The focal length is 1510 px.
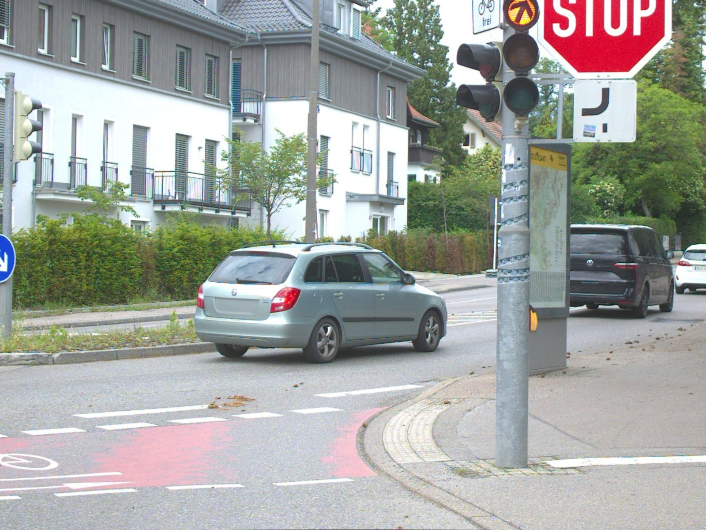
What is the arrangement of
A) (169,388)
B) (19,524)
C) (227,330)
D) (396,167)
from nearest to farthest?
(19,524) < (169,388) < (227,330) < (396,167)

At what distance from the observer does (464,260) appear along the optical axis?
58.1m

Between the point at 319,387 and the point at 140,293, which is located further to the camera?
the point at 140,293

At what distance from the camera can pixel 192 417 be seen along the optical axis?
516 inches

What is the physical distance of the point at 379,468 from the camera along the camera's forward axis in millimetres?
10556

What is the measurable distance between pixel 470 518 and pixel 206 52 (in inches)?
1790

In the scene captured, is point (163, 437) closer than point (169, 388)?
Yes

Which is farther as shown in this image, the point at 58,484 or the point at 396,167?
the point at 396,167

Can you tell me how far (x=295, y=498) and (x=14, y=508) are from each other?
1.65 m

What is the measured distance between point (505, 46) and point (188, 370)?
8.43 m

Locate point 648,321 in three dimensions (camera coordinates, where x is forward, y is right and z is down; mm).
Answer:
(30290, 5922, 1120)

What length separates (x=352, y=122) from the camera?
63412mm

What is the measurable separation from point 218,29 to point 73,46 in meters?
8.89

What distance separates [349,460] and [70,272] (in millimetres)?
24030

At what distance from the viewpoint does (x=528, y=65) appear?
9925 mm

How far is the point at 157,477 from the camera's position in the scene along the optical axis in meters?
9.88

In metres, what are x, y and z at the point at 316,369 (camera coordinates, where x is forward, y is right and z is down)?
(18.14, -0.44, 1.24)

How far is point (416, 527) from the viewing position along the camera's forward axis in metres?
8.35

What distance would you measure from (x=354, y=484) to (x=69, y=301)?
82.0 ft

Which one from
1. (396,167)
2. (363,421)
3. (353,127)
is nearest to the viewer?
(363,421)

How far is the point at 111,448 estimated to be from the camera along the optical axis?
36.9 ft

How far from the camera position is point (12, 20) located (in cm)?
4244

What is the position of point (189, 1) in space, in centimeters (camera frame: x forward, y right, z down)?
(5175, -558, -894)
